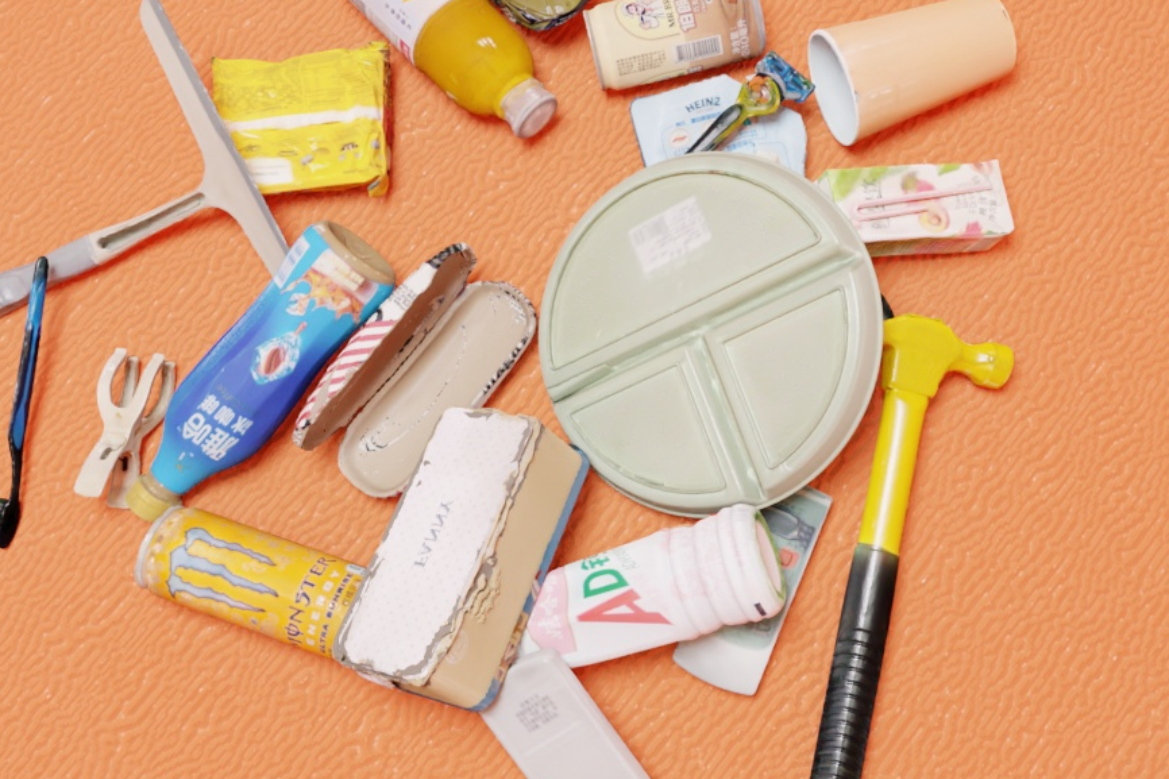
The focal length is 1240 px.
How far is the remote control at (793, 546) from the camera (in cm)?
76.9
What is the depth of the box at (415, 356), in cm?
78.0
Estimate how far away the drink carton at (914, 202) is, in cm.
79.5
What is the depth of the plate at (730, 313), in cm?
76.2
